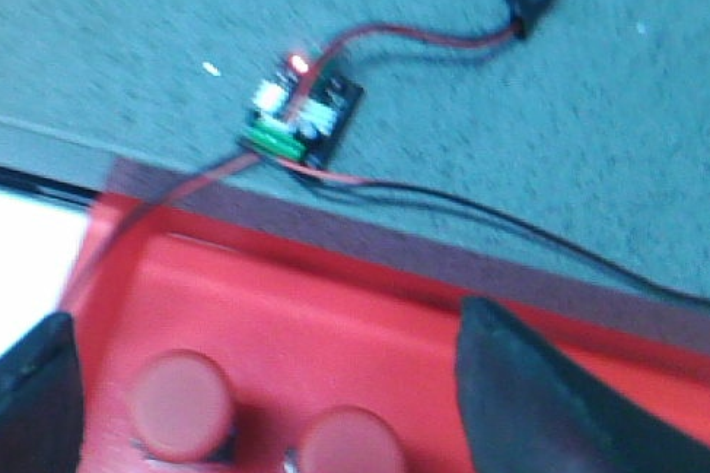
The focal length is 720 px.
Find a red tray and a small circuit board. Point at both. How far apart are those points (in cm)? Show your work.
Red tray: pixel (312, 330), depth ≈ 34.0 cm
Small circuit board: pixel (305, 137), depth ≈ 26.4 cm
Difference in the image plane ≈ 8.9 cm
Depth difference = 34.0 - 26.4 = 7.6 cm
Distance = √(difference in the image plane² + depth difference²) = √(8.9² + 7.6²) = 11.7 cm
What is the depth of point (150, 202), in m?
0.306
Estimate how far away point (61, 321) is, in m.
0.110
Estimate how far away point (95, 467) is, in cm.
30.9
